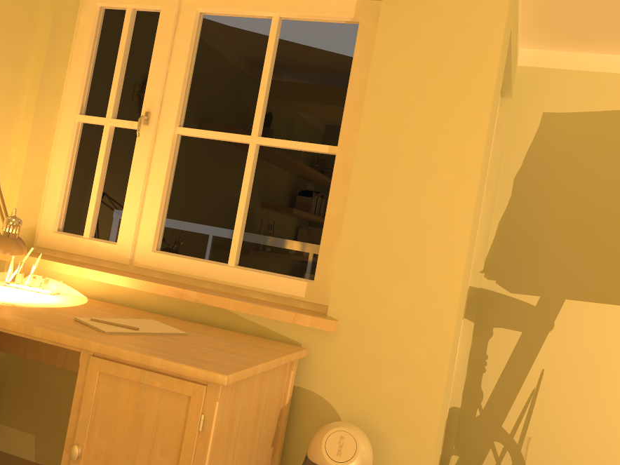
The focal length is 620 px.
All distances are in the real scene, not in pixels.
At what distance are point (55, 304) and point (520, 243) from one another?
7.85 ft

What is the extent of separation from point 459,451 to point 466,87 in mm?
2157

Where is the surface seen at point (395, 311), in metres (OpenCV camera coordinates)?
(0.31, 0.28, 2.22)

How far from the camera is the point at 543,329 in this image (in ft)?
11.0

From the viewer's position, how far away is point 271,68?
260 centimetres

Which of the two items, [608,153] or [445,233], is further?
[608,153]

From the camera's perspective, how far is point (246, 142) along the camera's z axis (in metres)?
2.60

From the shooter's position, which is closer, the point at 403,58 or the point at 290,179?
the point at 403,58

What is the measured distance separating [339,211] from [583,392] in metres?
1.83

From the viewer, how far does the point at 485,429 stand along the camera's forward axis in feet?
11.2

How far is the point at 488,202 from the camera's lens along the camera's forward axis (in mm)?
3467

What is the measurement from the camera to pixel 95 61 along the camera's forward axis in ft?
9.46

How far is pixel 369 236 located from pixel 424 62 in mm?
667

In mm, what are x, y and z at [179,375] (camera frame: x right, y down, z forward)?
(-354, 389, 1708)

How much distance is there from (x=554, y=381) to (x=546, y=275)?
1.86 ft

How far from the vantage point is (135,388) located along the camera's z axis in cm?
174

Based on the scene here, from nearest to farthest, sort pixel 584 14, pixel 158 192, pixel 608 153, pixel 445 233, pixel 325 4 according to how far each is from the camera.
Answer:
pixel 445 233
pixel 325 4
pixel 158 192
pixel 584 14
pixel 608 153

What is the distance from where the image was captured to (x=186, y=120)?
271 cm

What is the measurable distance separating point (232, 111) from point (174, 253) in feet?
2.16

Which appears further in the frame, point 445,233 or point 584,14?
point 584,14

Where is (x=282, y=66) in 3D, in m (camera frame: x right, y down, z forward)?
(-0.11, -0.69, 2.59)

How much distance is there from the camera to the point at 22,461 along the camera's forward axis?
2631mm

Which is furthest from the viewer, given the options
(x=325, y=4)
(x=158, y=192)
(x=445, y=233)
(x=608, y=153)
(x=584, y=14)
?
(x=608, y=153)
